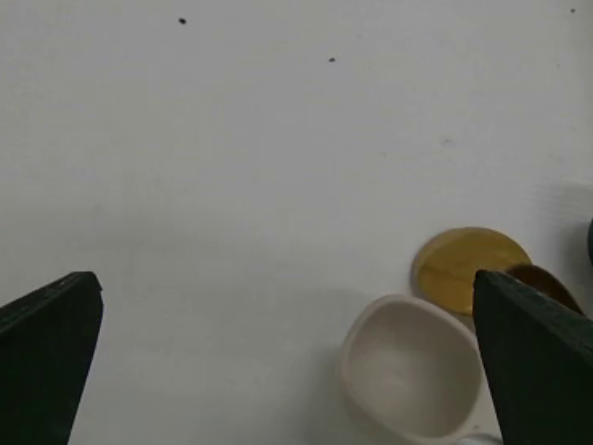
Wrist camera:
Is it more than 190 millimeters from the camera to the spot at pixel [230, 195]? Return a boolean.
true
How far is the spot at pixel [513, 155] from where the picture was taken, in mm?
approximately 281 millimeters
Looking at this photo, is the spot at pixel [132, 267] farther from the camera than the spot at pixel [359, 365]? Return a boolean.
true
please estimate depth for the spot at pixel [280, 246]
(in mm)
approximately 253 millimeters
Could you estimate how far the spot at pixel [16, 48] is from the camera, in mm?
approximately 311 millimeters
How far away from the viewer does the spot at pixel [457, 175] sit, in mm?
approximately 274 millimeters
Find the distance between the spot at pixel [513, 155] and the spot at pixel [457, 175]. (in mm)
approximately 30 millimeters
